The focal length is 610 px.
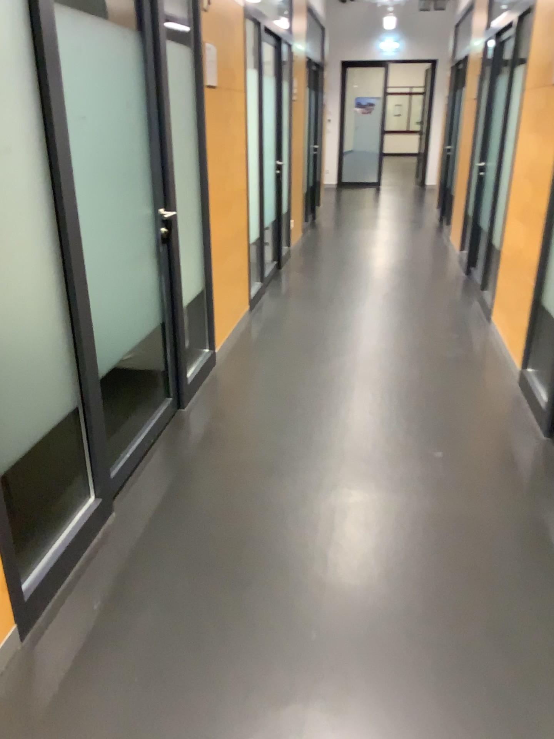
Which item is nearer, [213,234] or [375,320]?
[213,234]

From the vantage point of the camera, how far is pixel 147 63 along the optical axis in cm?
254

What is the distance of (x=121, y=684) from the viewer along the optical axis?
5.42 feet

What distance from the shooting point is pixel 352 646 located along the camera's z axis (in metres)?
1.77

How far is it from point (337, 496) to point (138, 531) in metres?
0.79

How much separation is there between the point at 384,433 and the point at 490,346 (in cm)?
149

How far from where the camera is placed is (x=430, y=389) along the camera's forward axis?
340cm

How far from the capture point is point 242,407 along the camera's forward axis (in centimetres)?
320

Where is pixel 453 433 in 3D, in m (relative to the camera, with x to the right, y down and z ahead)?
(0.86, 0.35, 2.94)

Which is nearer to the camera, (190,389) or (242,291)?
(190,389)

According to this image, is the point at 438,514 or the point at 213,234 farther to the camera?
the point at 213,234

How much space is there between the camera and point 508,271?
394 cm

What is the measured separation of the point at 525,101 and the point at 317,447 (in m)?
2.47

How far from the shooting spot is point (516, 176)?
150 inches

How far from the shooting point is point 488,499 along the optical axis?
8.02 feet

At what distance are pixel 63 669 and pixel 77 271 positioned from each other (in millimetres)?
1173

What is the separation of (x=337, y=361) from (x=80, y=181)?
7.15 feet

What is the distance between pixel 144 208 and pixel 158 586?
1.54m

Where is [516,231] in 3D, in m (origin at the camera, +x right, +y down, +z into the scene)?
(1.52, -0.82, 3.84)

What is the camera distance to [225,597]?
76.7 inches

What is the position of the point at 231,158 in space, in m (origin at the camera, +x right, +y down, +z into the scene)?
(-0.26, -1.18, 3.54)

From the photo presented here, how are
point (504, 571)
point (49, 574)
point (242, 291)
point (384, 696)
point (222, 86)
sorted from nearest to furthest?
1. point (384, 696)
2. point (49, 574)
3. point (504, 571)
4. point (222, 86)
5. point (242, 291)

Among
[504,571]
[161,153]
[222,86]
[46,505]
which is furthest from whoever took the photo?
[222,86]
